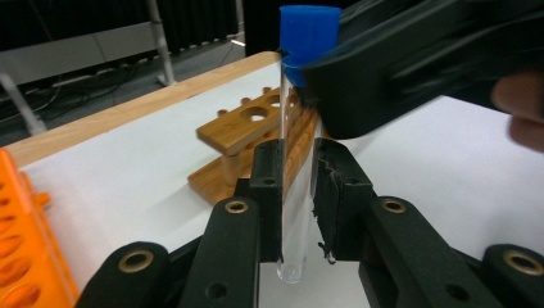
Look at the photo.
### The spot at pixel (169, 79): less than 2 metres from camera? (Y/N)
Y

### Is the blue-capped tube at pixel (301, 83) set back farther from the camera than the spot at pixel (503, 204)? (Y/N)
N

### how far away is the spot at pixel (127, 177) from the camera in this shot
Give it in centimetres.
28.9 centimetres

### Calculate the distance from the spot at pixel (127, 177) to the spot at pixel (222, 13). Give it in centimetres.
242.3 centimetres

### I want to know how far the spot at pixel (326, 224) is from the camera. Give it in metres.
0.083 metres

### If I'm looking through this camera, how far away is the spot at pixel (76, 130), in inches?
15.3 inches

